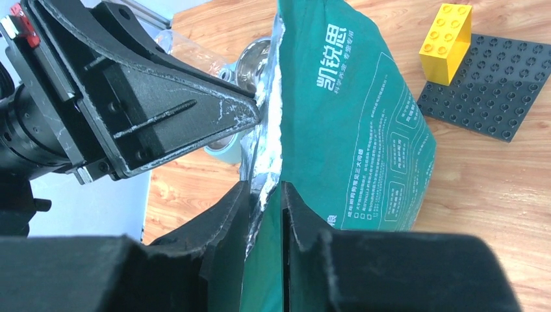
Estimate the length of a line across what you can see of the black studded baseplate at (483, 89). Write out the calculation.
Actual span ≈ 12.9 cm
Endpoints: (470, 129), (500, 38)
Span in the image = sqrt((500 - 470)^2 + (129 - 38)^2) = 96 px
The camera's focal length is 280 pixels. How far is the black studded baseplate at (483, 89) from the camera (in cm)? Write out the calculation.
Distance from the camera = focal length * actual span / span in the image = 280 * 12.9 / 96 = 37.6 cm
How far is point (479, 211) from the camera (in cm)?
37.7
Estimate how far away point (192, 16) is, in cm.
78.9
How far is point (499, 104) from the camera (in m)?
0.370
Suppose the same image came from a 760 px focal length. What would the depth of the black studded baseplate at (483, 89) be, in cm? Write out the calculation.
Distance from the camera = focal length * actual span / span in the image = 760 * 12.9 / 96 = 102.1 cm
